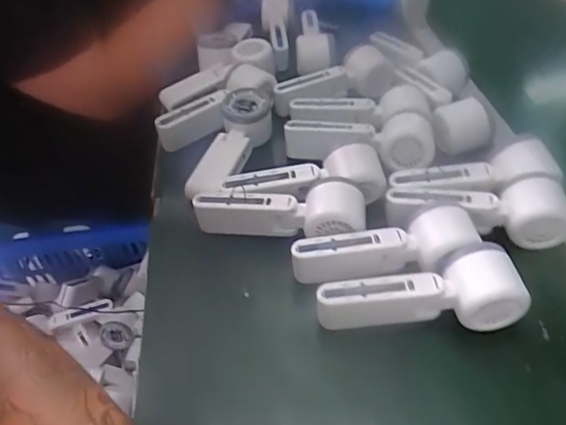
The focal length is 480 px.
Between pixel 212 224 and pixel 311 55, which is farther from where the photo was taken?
pixel 311 55

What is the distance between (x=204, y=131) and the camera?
56.2 centimetres

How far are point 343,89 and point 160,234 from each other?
0.958 ft

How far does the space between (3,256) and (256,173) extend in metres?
0.642

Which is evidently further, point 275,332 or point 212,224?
point 212,224

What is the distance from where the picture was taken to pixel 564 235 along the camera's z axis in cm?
44.2

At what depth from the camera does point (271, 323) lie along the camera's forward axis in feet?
1.419

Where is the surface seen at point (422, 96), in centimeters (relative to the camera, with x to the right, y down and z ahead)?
(16.5, -13.7, 57.2)

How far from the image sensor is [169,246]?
491 mm

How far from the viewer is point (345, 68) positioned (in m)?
0.604

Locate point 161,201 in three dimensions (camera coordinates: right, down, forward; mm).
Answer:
(-129, -12, 512)

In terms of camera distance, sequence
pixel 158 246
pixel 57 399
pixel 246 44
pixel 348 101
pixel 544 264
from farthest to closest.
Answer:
pixel 246 44 → pixel 348 101 → pixel 158 246 → pixel 544 264 → pixel 57 399

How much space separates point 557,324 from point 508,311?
0.054 metres

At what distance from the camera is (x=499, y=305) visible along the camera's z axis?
1.244ft

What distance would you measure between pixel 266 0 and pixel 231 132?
0.747 feet

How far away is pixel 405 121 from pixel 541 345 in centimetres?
25.1

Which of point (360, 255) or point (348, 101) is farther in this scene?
point (348, 101)

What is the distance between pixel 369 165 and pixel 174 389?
0.978 ft

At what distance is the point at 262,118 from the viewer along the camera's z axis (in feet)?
1.757

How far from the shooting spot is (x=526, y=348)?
391 mm

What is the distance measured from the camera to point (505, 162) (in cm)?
46.8

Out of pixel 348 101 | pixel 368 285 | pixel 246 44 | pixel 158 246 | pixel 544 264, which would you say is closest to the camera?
pixel 368 285

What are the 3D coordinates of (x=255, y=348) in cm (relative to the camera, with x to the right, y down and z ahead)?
(-2.4, 12.0, 42.7)
